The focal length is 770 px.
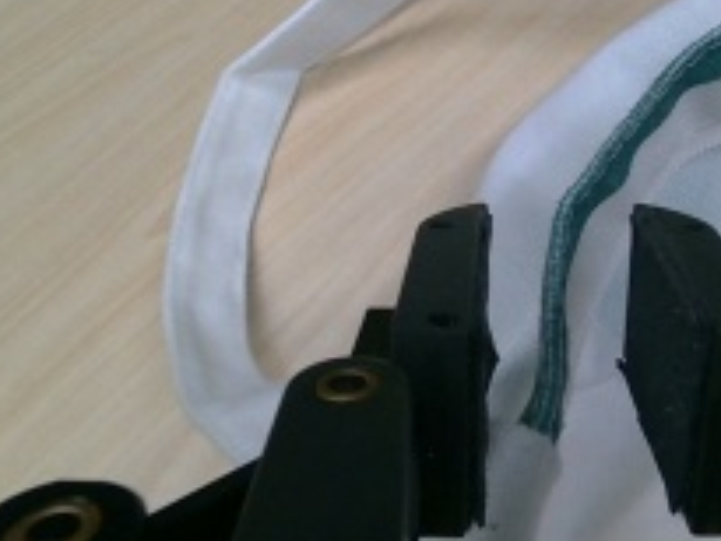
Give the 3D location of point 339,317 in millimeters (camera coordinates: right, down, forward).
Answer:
(-5, 14, 234)

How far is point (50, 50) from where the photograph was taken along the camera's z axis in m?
0.298

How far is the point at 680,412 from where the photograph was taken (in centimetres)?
8.1

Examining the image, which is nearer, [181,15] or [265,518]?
[265,518]

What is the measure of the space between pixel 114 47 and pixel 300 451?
0.255 meters

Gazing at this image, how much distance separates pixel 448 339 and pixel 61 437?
7.59 inches

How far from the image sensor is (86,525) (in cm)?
6.6

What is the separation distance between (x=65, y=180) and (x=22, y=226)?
0.064ft

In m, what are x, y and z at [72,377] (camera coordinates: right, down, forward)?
(-0.084, 0.032, 0.250)

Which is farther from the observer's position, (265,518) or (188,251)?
(188,251)

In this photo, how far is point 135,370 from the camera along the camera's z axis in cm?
24.5

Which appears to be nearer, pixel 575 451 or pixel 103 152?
pixel 575 451

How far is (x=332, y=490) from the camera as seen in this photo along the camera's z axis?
0.063 metres

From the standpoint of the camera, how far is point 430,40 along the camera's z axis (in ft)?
0.857

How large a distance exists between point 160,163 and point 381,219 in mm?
79

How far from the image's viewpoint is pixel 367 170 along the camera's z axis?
9.82 inches

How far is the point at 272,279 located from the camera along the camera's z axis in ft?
0.801
